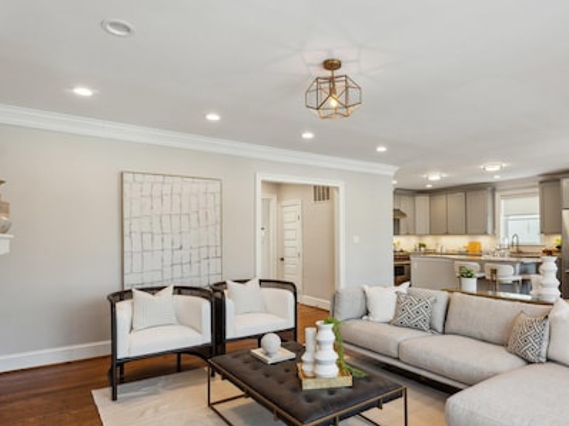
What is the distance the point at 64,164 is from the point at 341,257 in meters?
3.87

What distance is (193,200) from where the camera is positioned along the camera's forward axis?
4763mm

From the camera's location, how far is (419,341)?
3.04 metres

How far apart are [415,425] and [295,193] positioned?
17.6 ft

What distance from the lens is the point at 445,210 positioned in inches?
358

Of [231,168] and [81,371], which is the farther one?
[231,168]

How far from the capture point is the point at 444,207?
30.0 ft

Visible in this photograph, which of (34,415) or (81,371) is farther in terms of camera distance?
(81,371)

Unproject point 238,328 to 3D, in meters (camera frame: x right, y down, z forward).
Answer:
(-0.42, 1.11, 3.71)

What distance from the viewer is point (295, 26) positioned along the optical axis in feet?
7.76

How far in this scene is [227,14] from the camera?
7.47 ft

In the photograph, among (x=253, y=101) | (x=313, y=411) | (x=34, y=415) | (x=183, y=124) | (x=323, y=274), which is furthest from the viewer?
(x=323, y=274)

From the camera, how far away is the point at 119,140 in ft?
14.6

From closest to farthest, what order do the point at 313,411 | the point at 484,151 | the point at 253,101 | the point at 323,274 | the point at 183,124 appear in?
the point at 313,411 < the point at 253,101 < the point at 183,124 < the point at 484,151 < the point at 323,274

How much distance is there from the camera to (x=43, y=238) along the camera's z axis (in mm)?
4008

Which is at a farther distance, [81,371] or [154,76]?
[81,371]

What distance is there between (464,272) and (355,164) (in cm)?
259

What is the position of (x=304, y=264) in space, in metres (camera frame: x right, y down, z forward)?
(0.39, 0.97, 7.23)

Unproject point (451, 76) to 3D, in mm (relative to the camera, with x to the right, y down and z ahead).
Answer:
(1276, -1029, 3002)

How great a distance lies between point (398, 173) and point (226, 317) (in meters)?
4.88

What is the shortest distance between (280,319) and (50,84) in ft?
9.33

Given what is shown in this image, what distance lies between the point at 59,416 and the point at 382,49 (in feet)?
11.1

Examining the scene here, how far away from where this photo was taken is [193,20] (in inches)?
92.4
